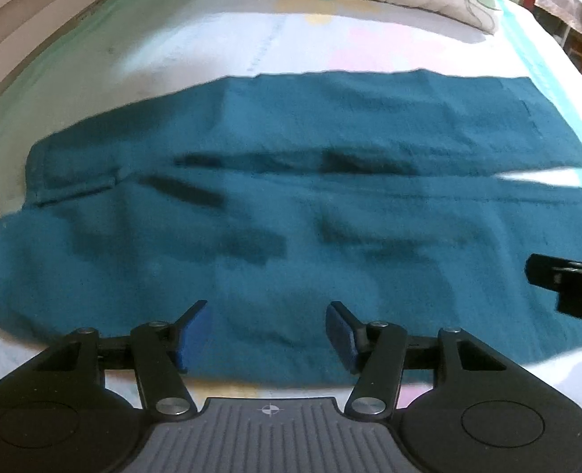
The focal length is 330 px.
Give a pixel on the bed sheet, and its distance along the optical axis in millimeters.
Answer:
(193, 42), 470 millimeters

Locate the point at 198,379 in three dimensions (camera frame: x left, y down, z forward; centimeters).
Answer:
(6.5, 10.2, 21.4)

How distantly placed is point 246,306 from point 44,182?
0.28 meters

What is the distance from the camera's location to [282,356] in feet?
0.73

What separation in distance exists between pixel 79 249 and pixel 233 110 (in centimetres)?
21.8

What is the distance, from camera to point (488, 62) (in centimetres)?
43.5

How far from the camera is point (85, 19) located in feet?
1.86

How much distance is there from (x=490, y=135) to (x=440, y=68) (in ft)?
0.51

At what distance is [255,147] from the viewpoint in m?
0.31

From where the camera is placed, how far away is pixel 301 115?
1.125 ft

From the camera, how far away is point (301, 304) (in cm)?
24.1

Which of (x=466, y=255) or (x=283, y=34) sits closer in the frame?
(x=466, y=255)

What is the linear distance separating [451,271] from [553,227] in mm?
160

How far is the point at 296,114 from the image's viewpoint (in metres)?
0.34

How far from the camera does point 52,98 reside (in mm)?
407

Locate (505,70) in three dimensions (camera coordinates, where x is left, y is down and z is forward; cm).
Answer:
(-37.8, -28.3, 43.0)

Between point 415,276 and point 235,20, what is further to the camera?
point 235,20
